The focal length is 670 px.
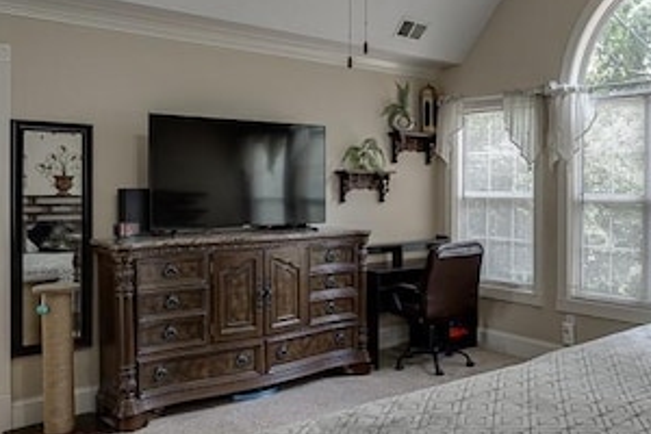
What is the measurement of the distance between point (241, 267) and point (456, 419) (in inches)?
111

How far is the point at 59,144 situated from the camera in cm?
442

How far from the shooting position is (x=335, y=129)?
555 cm

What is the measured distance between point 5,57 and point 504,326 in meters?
4.00

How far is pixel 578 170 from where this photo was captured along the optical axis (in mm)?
4832

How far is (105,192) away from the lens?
15.1ft

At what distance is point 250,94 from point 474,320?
2499 millimetres

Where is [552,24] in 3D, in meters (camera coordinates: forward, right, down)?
(4.92, 1.77, -1.50)

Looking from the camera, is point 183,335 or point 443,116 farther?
point 443,116

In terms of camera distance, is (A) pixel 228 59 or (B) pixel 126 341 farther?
(A) pixel 228 59

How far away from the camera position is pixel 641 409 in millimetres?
1893

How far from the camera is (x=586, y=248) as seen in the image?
4.82m

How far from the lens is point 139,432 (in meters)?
4.14

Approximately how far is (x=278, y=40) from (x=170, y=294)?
2.07 metres

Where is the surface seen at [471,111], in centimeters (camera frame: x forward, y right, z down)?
(573, 131, -93)

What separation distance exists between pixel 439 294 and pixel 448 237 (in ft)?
3.84

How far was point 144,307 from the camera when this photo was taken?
4.25 m

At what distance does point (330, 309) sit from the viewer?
4993 millimetres

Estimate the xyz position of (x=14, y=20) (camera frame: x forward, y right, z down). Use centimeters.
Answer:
(427, -178, -117)

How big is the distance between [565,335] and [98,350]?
3.25 meters

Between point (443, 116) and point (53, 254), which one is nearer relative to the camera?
point (53, 254)
